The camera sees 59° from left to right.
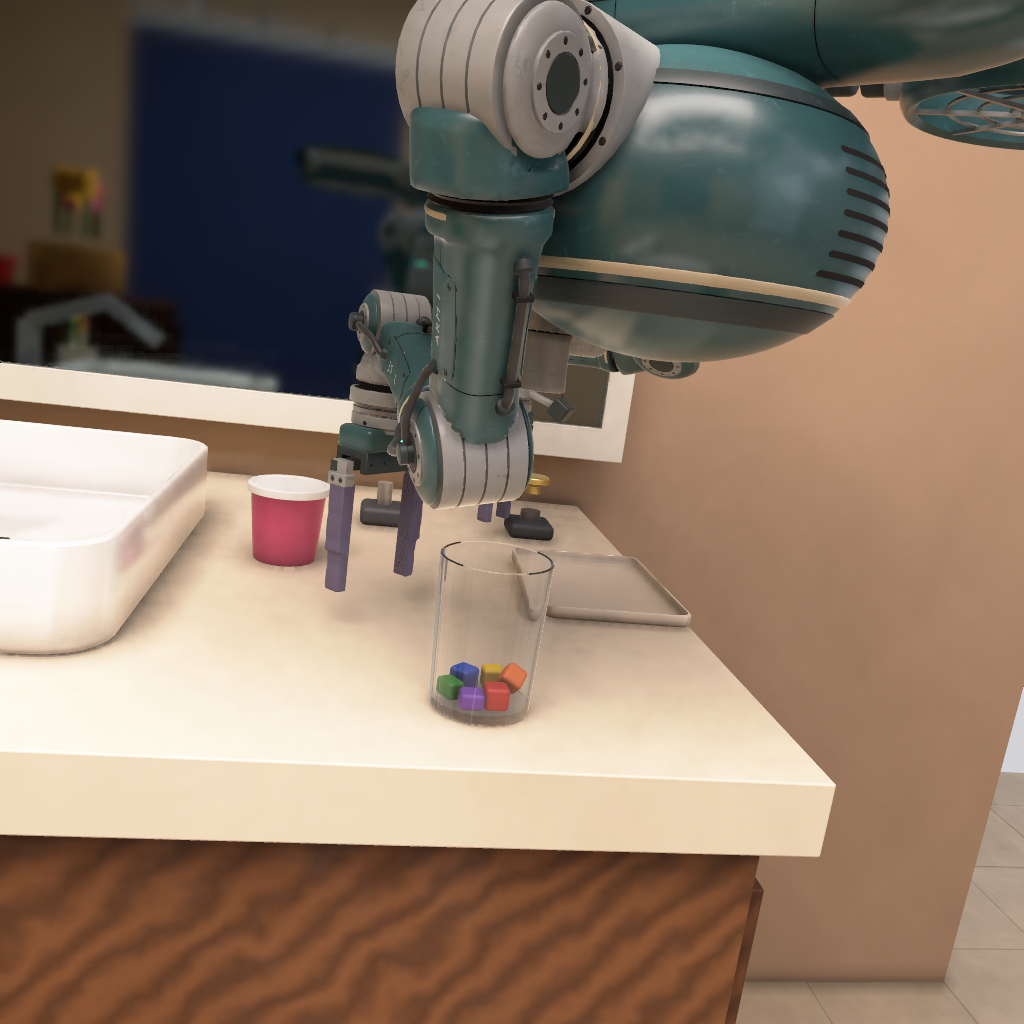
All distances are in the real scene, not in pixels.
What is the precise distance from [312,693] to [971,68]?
608 mm

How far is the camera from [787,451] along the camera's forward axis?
1.52 m

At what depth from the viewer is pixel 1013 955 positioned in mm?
1961

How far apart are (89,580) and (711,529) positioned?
1067 millimetres

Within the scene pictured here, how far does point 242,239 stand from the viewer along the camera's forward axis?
1251mm

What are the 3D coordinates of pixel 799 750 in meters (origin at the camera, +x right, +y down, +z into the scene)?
(0.222, 0.184, 0.704)

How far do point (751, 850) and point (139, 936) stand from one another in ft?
1.43

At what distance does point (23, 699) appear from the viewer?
2.053 ft

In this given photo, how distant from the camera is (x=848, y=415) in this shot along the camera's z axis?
5.002 feet

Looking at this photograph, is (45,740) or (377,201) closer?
(45,740)

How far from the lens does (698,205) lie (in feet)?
1.72

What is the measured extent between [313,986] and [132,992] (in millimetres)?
126

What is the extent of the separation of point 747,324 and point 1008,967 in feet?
6.35

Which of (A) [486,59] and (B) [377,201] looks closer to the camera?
(A) [486,59]

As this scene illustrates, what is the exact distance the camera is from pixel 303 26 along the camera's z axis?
1.20 metres

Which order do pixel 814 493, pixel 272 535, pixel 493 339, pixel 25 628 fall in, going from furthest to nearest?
pixel 814 493
pixel 272 535
pixel 25 628
pixel 493 339

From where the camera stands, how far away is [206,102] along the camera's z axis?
47.44 inches

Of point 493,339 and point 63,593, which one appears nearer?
point 493,339

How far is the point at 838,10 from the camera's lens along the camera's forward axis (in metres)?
0.53

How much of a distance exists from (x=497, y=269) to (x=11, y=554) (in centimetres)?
42.3

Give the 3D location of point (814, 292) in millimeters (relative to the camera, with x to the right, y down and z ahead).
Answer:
(190, -138, 573)

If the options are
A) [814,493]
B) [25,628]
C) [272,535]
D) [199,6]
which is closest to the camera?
[25,628]

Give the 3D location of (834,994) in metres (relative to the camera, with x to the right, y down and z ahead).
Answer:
(0.626, 0.936, 1.771)
